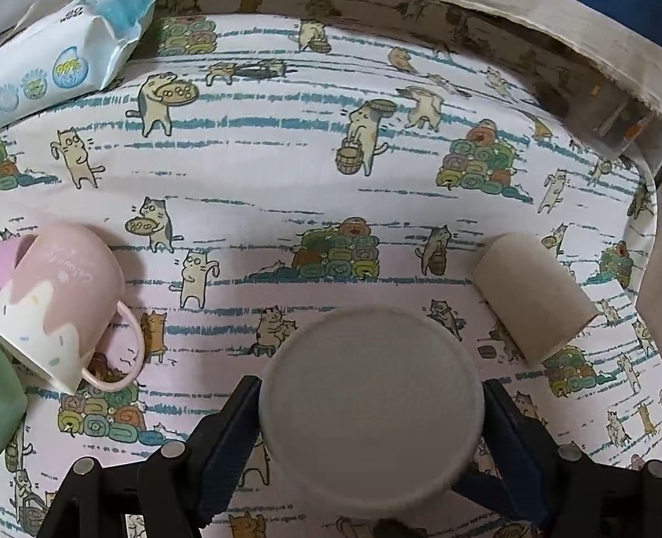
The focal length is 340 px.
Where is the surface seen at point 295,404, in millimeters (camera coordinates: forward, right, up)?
(98, -11, -41)

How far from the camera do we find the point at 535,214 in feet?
0.940

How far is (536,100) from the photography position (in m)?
0.286

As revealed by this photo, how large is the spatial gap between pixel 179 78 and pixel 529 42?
0.395m

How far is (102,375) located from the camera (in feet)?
0.636

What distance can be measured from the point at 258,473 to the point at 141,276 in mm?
179

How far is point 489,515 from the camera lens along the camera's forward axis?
0.538 feet

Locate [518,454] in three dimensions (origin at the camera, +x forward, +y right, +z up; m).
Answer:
(0.071, 0.049, -0.049)

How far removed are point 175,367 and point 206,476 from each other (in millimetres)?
163

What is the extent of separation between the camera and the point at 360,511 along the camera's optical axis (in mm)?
73

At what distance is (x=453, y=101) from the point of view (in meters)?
0.209

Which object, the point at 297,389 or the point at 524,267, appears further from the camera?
the point at 524,267

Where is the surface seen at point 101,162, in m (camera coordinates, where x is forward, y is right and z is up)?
(0.182, -0.155, 0.073)

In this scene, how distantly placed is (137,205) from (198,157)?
66mm

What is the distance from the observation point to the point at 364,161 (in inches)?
8.84

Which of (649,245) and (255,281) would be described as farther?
(649,245)

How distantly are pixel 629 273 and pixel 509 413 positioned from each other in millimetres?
440

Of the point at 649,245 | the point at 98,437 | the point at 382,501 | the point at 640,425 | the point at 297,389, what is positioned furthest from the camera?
the point at 649,245

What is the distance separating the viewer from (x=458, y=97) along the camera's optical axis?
218mm

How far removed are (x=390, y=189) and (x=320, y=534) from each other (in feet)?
0.782

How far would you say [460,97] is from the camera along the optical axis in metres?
0.219

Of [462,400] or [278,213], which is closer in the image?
[462,400]

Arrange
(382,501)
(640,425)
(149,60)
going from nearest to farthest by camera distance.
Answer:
1. (382,501)
2. (149,60)
3. (640,425)
